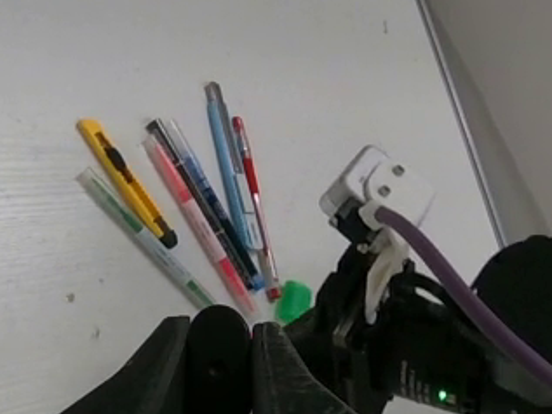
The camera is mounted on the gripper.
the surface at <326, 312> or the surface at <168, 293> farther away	the surface at <168, 293>
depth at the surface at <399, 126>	29.6 inches
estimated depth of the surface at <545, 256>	11.3 inches
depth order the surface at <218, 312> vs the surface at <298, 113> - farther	the surface at <298, 113>
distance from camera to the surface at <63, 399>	14.8 inches
